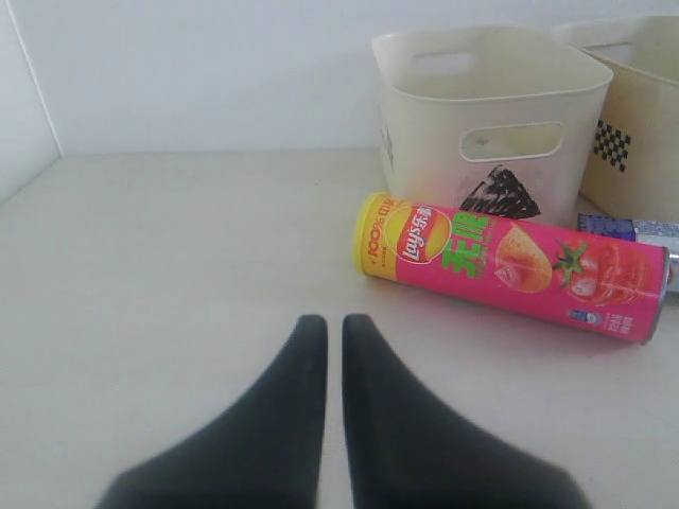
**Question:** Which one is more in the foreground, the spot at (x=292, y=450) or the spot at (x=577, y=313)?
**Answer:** the spot at (x=292, y=450)

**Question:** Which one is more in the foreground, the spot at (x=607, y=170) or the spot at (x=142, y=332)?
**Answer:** the spot at (x=142, y=332)

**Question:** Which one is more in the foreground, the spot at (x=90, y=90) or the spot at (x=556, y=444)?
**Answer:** the spot at (x=556, y=444)

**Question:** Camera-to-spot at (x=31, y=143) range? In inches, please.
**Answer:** about 26.9 in

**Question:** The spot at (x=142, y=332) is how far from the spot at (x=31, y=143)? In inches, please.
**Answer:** about 16.2 in

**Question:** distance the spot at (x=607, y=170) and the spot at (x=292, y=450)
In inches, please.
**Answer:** about 19.8 in

